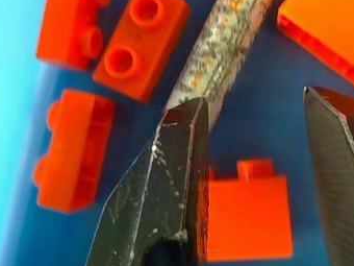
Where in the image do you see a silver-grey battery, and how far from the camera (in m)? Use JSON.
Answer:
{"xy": [225, 34], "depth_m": 0.105}

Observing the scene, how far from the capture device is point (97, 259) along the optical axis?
6.4cm

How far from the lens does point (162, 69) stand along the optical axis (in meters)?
0.115

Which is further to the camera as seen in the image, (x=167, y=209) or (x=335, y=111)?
(x=335, y=111)

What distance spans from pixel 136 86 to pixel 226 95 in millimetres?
24

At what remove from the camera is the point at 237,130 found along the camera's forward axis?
0.364 feet

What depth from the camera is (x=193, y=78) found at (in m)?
0.108

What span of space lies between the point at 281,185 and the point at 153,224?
0.035 metres

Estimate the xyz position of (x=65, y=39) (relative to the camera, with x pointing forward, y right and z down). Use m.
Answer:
(0.108, -0.029, -0.024)

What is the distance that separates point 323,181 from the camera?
0.098 m

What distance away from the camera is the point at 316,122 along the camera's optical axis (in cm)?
10.6

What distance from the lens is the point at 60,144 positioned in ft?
0.354

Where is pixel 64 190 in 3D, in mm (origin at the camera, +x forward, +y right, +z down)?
(107, -27, 14)

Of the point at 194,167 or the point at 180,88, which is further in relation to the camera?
the point at 180,88

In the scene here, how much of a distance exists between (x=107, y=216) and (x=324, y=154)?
0.055m

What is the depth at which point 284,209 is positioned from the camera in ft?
0.282

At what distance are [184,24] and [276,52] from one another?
0.027 metres

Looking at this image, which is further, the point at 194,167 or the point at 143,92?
the point at 143,92
